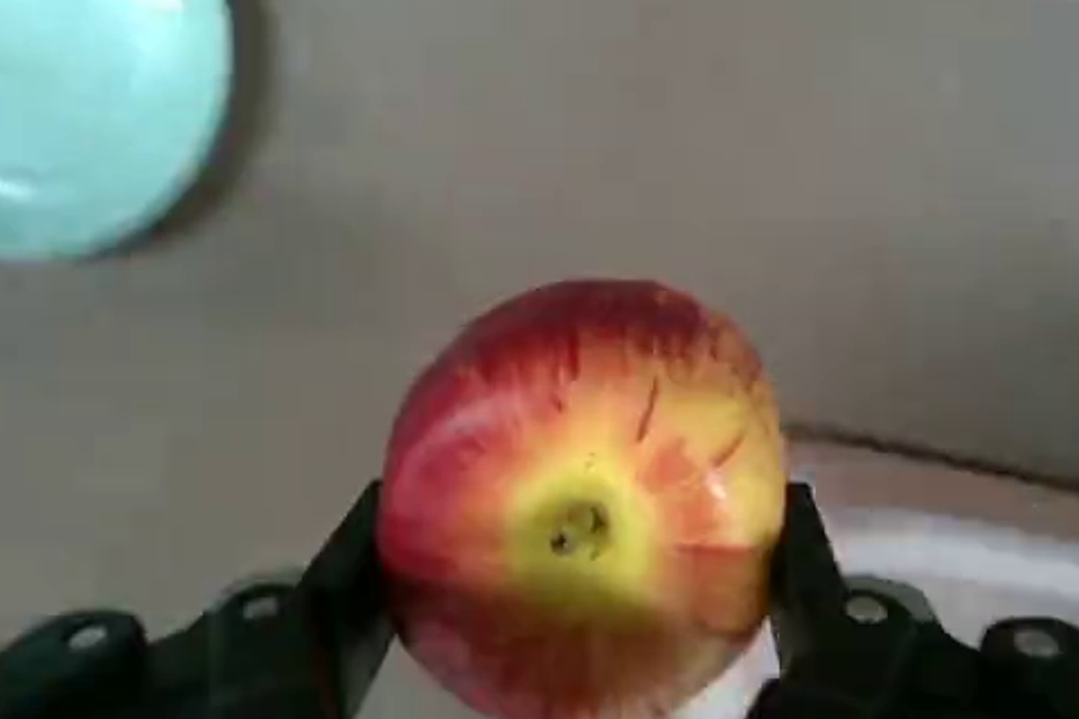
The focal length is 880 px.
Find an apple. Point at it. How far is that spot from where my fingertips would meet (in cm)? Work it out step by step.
Where the fingertips would meet: at (592, 515), depth ≈ 15.6 cm
Apple: at (582, 494), depth ≈ 12.0 cm
Ahead = object depth − fingertip depth = 12.0 − 15.6 = -3.6 cm
Right of the fingertips ≈ 0.0 cm
Down from the fingertips ≈ -1.5 cm
Straight-line distance = √(ahead² + right² + down²) = √((-3.6)² + 0.0² + (-1.5)²) = 3.9 cm
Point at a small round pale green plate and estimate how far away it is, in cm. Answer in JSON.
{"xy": [73, 14], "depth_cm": 38.9}
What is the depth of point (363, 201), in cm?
40.8
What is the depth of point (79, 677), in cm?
9.2
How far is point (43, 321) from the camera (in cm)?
41.7
